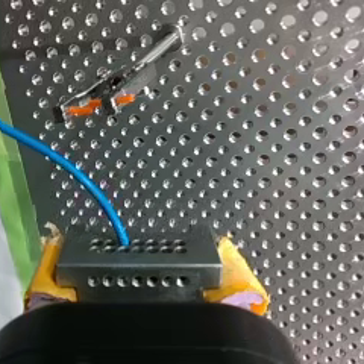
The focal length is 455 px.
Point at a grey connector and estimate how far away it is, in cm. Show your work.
Position in the image: (138, 255)
Opposite edges: (56, 263), (220, 263)
Size in the image = 220 − 56 = 164 px
Actual size ≈ 4.0 cm
Depth = focal length × actual size / size in the image = 455 × 4.0 / 164 = 11.1 cm
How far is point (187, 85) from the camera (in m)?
0.348
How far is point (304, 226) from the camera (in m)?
0.375
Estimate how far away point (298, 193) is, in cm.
36.3
